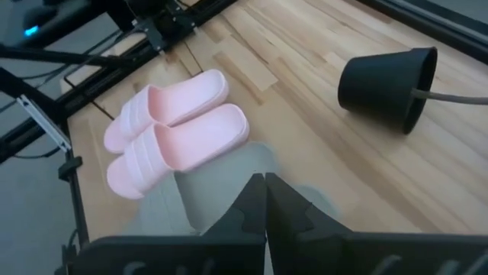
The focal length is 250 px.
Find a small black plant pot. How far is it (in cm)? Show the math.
Pixel: (382, 76)
Edges: (346, 65), (413, 88)
Apparent size = sqrt((413 - 346)**2 + (88 - 65)**2) = 71 px
Actual size ~ 9.9 cm
Distance from the camera = focal length * actual size / apparent size = 250 * 9.9 / 71 = 34.9 cm
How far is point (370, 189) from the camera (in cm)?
35.6
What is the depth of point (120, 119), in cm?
46.0
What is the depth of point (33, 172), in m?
0.626
